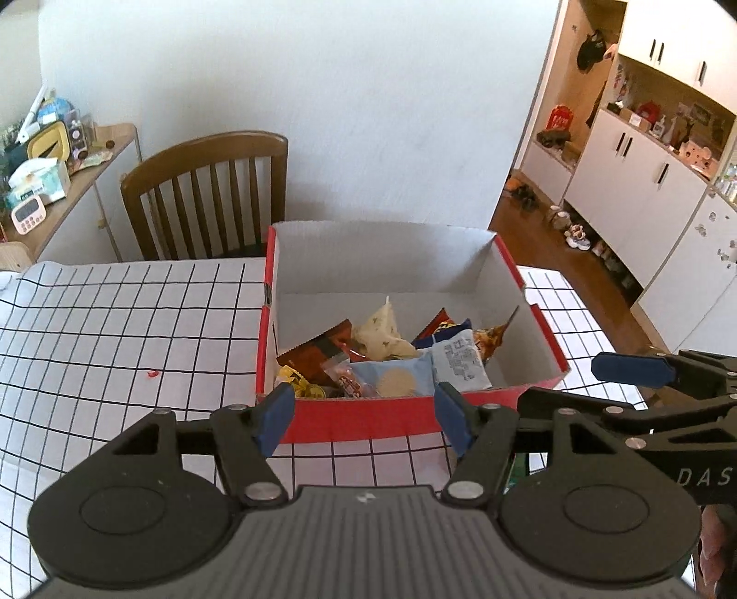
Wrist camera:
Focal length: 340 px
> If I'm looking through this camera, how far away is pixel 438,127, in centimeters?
99.3 cm
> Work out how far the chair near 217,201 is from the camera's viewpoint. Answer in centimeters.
86.0 cm
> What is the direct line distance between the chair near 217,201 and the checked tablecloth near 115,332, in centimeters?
59.9 cm
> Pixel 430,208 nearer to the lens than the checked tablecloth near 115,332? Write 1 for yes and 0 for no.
0
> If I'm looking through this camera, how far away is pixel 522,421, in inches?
3.5 in
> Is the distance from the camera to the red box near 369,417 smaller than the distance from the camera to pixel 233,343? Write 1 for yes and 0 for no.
1
